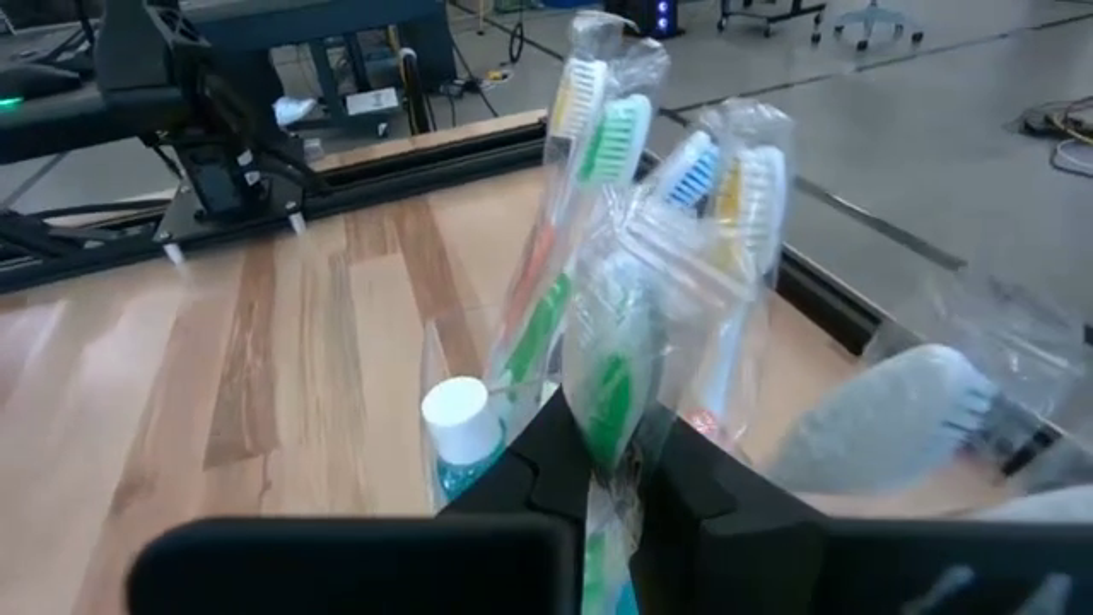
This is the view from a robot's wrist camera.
Prompt: What width must the gripper clear to close on the white cap? Measure in cm. Round it. Answer in JSON.
Response: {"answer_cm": 2}

Prompt: Say the depth of the white cap. Measure in cm. Round it. Answer in JSON.
Response: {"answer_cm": 18}

